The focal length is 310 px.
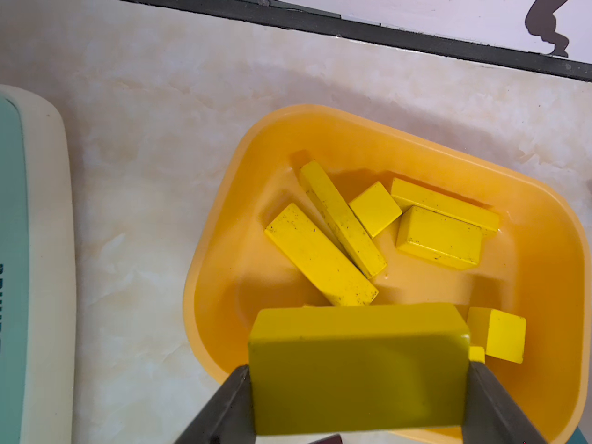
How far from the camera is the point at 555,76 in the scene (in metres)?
0.308

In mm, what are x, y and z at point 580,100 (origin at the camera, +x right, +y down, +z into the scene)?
(304, -122, 281)

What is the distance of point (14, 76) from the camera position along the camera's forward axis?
10.88 inches

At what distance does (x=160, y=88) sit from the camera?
27.6 cm

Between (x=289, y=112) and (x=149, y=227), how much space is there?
0.133 metres

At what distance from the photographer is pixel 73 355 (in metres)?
0.223

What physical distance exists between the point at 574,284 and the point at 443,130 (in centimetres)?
15.7

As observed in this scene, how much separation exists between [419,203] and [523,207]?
8.2cm

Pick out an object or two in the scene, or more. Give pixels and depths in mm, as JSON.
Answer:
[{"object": "tub", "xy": [579, 279], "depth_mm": 184}]

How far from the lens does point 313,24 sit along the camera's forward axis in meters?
0.306

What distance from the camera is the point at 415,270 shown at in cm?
24.4

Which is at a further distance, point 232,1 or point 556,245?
point 232,1

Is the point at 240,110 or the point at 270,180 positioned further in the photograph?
the point at 240,110

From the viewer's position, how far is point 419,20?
0.304m

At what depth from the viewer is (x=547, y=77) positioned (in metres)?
0.285

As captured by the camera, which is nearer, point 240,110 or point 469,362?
point 469,362

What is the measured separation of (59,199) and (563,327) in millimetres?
344

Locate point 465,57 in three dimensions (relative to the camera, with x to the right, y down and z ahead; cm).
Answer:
(18.3, -16.6, 30.3)
